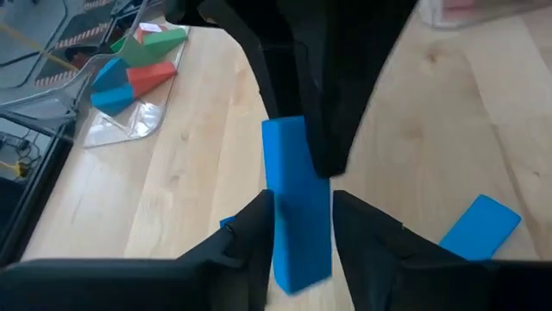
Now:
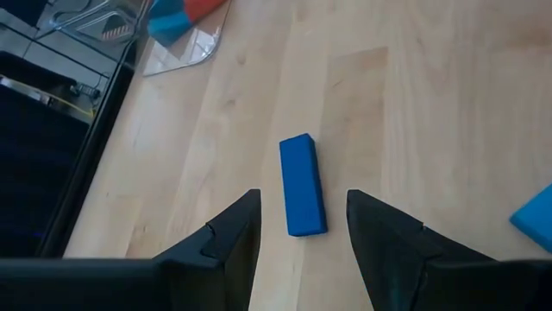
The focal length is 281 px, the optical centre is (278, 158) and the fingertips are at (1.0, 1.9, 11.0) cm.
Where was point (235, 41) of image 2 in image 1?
[178, 118]
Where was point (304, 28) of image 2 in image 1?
[240, 112]
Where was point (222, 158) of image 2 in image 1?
[167, 235]
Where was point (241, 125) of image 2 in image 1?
[186, 202]
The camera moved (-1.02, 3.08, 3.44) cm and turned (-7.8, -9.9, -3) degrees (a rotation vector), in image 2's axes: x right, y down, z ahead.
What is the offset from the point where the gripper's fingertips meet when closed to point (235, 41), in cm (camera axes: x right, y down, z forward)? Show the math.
In image 1: (178, 118)
Lens distortion: small
With the camera's turn undone = (178, 118) rotated by (7.8, 9.9, 3) degrees = (231, 77)
Disparity in y = 77 - 41 = 36 px
Pixels from centre = 77 - 158 = -81 px
Depth = (focal length · move down - pixels from centre · move ahead) / disparity = (281 · 3.08 - (-81) · 3.44) / 36 = (865.48 - (-278.64)) / 36 = 1144.12 / 36 = 31.8 cm
Right of the camera = (x - centre x) · depth / focal length = (235 - 278) · 31.8 / 281 = -4.9 cm
Down from the camera = (y - centre y) · depth / focal length = (41 - 158) · 31.8 / 281 = -13.2 cm
Offset = (right, down, depth) - fingertips = (-4.9, -13.2, 31.8) - (1.0, 1.9, 11.0) = (-5.9, -15.1, 20.8) cm
Would the fingertips close on that exact spot? no
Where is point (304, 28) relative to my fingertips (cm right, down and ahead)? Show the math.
In image 1: (240, 112)
Lens distortion: small
With the camera's turn undone = (240, 112) rotated by (7.8, 9.9, 3) degrees = (292, 71)
Disparity in y = 71 - 28 = 43 px
Pixels from centre = 71 - 158 = -87 px
Depth = (focal length · move down - pixels from centre · move ahead) / disparity = (281 · 3.08 - (-87) · 3.44) / 43 = (865.48 - (-299.28)) / 43 = 1164.76 / 43 = 27.1 cm
Right of the camera = (x - centre x) · depth / focal length = (304 - 278) · 27.1 / 281 = 2.5 cm
Down from the camera = (y - centre y) · depth / focal length = (28 - 158) · 27.1 / 281 = -12.5 cm
Offset = (right, down, depth) - fingertips = (2.5, -12.5, 27.1) - (1.0, 1.9, 11.0) = (1.5, -14.4, 16.1) cm
Would the fingertips close on that exact spot? no
